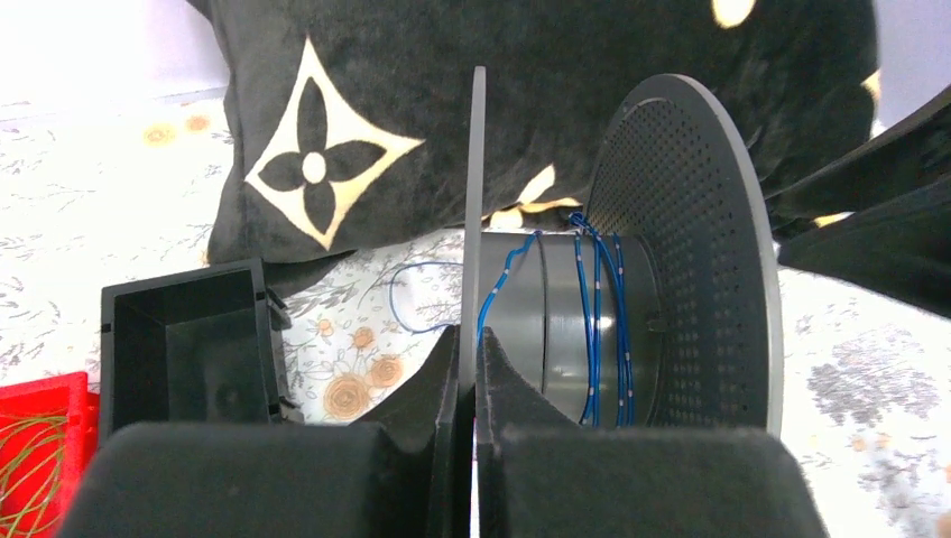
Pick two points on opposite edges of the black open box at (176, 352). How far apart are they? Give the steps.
Physical span ≈ 11.9 cm
Opposite edges: (100, 364), (270, 339)
Span in the image = √((270 − 100)² + (364 − 339)²) = 172 px
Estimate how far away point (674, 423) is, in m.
0.14
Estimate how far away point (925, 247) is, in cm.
19.9
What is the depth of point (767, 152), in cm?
43.4
